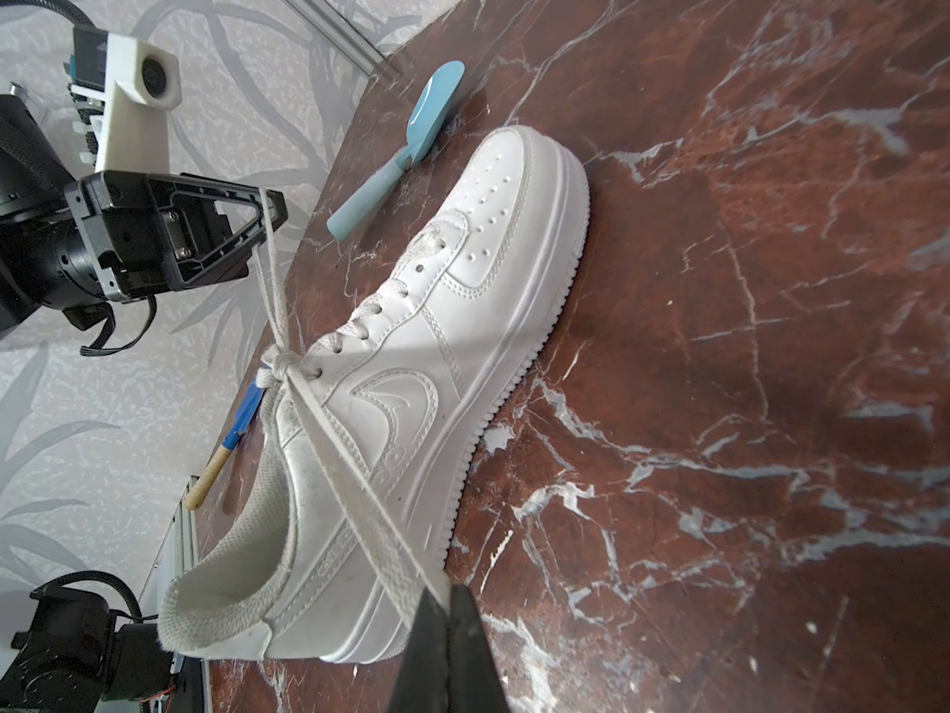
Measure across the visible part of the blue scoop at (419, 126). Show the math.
True size ≈ 19.9 cm
Opposite edges: (339, 239), (464, 66)
Size in the image = √((464 - 339)² + (239 - 66)²) = 213 px
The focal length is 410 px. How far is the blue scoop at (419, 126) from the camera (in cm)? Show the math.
Depth = focal length · true size / size in the image = 410 · 19.9 / 213 = 38.3 cm
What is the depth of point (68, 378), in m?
0.601
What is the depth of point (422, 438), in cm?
18.9
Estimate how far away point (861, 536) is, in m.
0.110
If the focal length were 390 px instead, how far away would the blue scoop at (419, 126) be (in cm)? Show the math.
Depth = focal length · true size / size in the image = 390 · 19.9 / 213 = 36.4 cm
